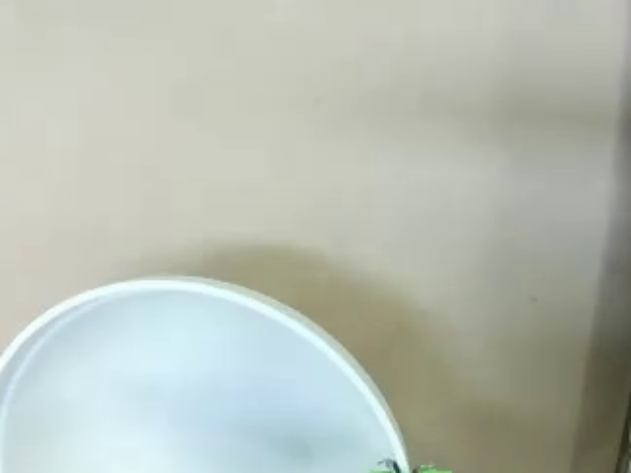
the surface at <267, 201> camera range: 19.5 centimeters
camera-to-surface at <259, 277> distance: 19.7 centimeters
straight-line distance the surface at <67, 123> to the surface at <71, 166>: 1.3 centimeters
